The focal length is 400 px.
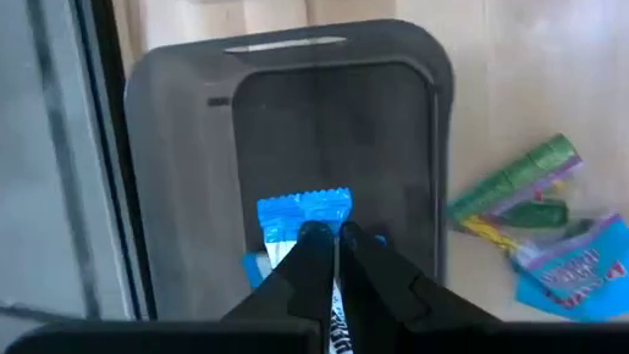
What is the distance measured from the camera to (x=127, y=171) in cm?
27.3

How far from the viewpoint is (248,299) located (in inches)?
2.54

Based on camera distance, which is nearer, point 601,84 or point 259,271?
point 601,84

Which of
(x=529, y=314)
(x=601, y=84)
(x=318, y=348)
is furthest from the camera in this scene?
(x=529, y=314)

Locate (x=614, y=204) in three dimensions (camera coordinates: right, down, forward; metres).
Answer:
(0.147, 0.013, 0.198)

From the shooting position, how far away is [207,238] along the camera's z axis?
277mm

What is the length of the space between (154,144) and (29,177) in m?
0.14

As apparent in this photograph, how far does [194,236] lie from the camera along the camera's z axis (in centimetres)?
27.9

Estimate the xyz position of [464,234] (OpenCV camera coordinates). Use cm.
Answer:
(8.2, 3.2, 22.1)

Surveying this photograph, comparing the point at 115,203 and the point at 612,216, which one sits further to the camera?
the point at 115,203

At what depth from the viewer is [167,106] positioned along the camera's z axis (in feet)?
0.86

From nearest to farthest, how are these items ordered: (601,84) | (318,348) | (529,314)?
(318,348), (601,84), (529,314)

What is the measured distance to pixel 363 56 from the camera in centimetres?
21.7

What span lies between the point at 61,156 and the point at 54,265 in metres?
0.10

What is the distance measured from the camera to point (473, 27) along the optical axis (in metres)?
0.20

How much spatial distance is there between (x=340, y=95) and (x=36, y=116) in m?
0.24

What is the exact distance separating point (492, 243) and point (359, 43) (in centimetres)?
13.1

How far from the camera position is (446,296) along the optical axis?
0.218 ft

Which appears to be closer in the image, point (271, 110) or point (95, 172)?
point (271, 110)

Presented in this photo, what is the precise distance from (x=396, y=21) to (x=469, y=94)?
0.178ft

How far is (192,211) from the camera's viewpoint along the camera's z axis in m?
0.28

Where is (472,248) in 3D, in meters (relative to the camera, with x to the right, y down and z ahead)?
(0.087, 0.040, 0.223)

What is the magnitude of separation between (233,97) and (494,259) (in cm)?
17.9
